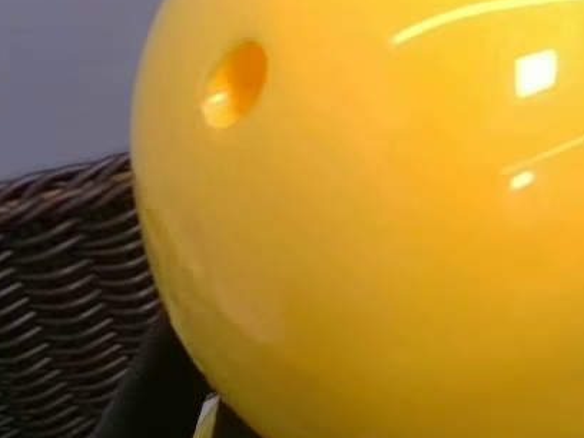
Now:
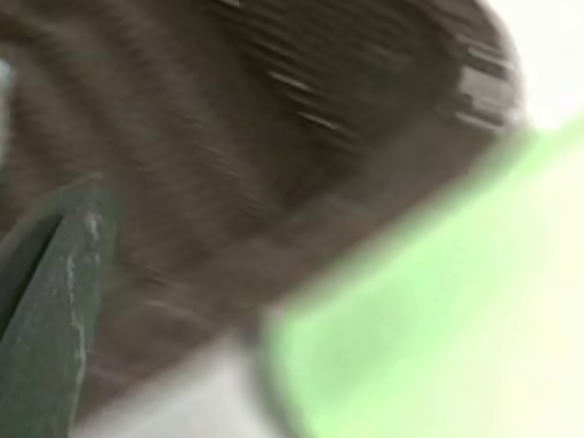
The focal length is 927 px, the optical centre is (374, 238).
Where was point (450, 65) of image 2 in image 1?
out of view
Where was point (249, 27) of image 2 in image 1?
out of view
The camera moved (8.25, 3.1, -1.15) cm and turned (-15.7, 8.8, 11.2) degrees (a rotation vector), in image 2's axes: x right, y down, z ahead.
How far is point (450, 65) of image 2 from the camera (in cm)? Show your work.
In image 1: out of view, so can't triangulate
Depth ≈ 24.1 cm
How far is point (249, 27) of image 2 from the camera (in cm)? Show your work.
In image 1: out of view, so can't triangulate
Depth ≈ 32.1 cm
